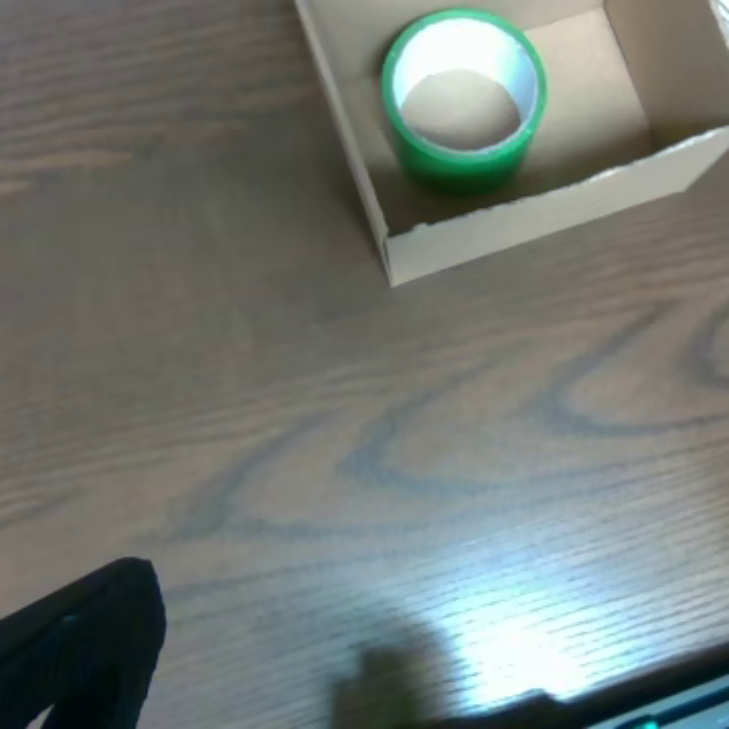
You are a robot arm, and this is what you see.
Prompt: Which lateral side of the fingertips, as seen in the photo, is the box at column 651, row 110 on?
Response: right

Prompt: I need the box at column 651, row 110 at the tape roll at column 458, row 39. Do I move it left or right in the picture?
Response: left

